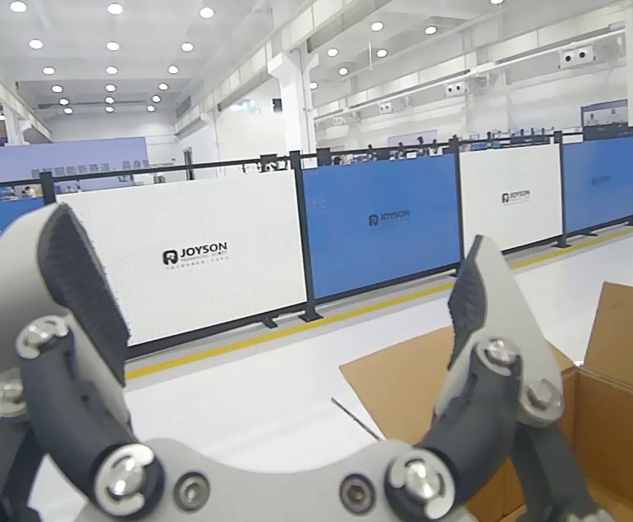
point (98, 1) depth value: 5.7 meters.
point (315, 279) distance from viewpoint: 2.8 meters.
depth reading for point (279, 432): 1.7 meters.
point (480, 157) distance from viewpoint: 3.3 meters.
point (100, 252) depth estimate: 2.1 meters.
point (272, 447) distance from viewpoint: 1.6 meters.
